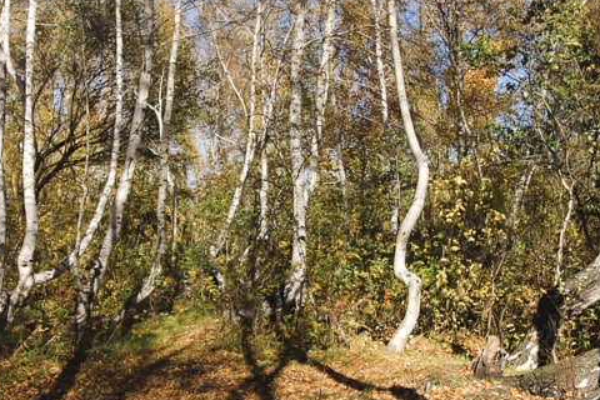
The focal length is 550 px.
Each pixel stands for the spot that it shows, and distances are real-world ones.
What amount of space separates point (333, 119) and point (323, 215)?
2.70 meters

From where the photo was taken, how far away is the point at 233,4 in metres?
16.2

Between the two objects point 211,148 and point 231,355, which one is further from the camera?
point 211,148

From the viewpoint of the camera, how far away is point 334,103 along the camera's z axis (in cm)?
1346

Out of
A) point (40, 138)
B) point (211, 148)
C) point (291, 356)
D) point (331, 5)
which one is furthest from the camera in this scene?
point (211, 148)

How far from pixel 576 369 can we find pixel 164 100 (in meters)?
9.94

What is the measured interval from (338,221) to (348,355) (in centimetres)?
397

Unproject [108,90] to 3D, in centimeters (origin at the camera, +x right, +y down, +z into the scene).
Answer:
(-507, -274, 1456)

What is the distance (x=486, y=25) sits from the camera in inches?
458

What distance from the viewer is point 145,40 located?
9014mm

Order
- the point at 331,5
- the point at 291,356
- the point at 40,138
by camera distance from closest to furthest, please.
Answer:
the point at 291,356
the point at 331,5
the point at 40,138

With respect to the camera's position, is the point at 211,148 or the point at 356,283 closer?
the point at 356,283

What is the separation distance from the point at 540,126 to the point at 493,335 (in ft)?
9.81

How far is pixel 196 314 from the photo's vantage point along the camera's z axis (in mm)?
10859

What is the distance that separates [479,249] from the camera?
883 cm

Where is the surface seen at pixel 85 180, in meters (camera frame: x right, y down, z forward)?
(-5.03, -0.36, 12.72)

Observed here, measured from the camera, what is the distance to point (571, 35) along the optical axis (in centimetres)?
756

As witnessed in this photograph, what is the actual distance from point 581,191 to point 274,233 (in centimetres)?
620

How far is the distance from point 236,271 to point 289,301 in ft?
6.28

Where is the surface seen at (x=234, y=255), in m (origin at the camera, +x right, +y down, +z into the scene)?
(-1.59, 1.39, 12.85)

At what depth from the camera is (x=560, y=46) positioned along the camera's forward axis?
7631 mm

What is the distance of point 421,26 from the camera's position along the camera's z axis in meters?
12.1
